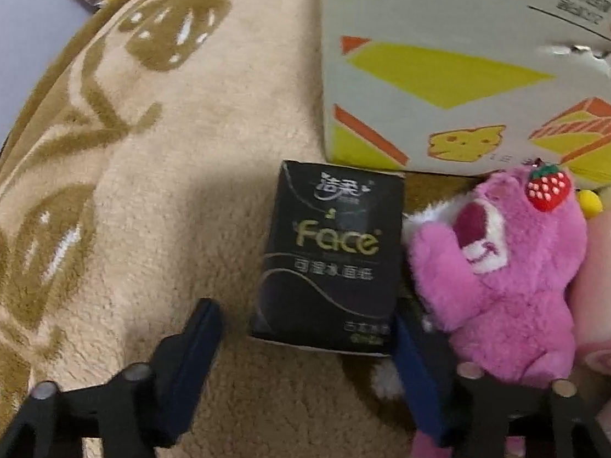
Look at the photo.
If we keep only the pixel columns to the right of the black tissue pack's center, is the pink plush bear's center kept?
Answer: yes
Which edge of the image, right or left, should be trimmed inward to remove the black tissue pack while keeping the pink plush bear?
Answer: left
